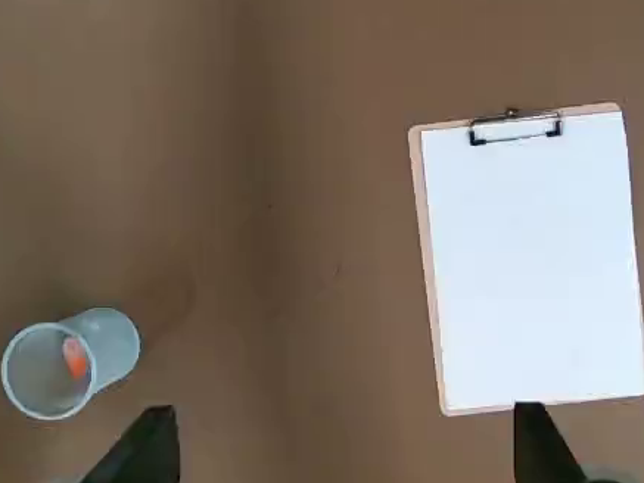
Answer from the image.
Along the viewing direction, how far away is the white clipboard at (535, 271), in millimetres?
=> Around 583mm.
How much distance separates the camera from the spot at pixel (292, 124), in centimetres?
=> Approximately 60.9cm.
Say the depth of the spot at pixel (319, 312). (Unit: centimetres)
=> Maybe 61.9cm.
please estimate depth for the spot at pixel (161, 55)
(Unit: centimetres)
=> That's 62.3cm.
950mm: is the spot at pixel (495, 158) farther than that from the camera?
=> nope
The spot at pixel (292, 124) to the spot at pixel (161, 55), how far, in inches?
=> About 6.3in.
